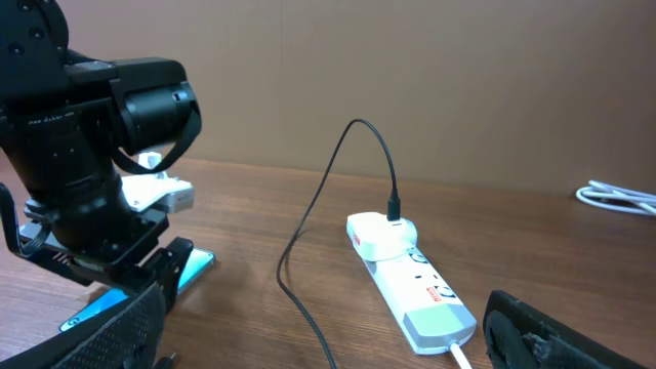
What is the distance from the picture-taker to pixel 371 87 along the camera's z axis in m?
0.569

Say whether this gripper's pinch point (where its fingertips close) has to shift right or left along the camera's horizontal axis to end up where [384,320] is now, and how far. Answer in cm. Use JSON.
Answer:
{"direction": "right", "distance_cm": 5.9}

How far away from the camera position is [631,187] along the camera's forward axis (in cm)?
54.7

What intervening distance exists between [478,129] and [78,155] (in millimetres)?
549

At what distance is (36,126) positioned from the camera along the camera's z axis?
20.3 cm

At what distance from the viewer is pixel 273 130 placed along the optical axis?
64.3 cm

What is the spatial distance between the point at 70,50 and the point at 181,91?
7.3 cm

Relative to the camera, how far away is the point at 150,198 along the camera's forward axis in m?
0.298

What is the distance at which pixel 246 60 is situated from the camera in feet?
1.953

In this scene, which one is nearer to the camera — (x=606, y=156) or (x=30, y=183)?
(x=30, y=183)

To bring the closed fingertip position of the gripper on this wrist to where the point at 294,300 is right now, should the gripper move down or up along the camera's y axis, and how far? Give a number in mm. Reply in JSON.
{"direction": "down", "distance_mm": 87}

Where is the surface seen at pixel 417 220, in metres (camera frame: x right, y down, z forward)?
(0.138, 0.055, 0.493)

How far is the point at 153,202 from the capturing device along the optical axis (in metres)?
0.301

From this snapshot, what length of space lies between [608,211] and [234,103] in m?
0.670

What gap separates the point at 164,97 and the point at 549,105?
0.553 meters

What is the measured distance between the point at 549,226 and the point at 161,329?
0.549m

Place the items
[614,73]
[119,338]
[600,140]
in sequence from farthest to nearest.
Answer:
[600,140] → [614,73] → [119,338]

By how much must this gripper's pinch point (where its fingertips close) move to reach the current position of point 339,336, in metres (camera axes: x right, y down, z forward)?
(0.014, 0.106, 0.211)

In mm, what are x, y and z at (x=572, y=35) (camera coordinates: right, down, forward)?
(359, -215, 476)

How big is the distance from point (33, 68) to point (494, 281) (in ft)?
1.459

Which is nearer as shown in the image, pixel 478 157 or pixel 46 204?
pixel 46 204

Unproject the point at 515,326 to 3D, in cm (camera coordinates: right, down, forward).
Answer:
(4.6, 3.5, 8.0)

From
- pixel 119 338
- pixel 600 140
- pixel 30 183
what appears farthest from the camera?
pixel 600 140

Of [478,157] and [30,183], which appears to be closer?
[30,183]

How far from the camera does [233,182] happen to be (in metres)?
0.597

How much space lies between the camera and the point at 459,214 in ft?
1.678

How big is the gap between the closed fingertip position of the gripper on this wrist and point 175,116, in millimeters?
218
